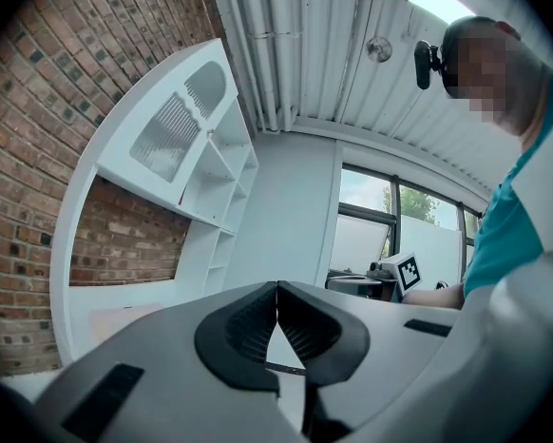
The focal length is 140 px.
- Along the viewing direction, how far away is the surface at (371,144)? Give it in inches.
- About 61.0 inches.
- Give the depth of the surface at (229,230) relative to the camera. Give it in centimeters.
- About 97.3 centimeters.
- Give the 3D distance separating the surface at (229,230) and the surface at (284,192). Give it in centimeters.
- About 77.9 centimeters.
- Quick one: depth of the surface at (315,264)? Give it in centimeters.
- About 135.0 centimeters.
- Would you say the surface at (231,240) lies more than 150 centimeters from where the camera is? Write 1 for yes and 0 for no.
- 0
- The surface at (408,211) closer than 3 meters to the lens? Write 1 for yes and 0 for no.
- 1
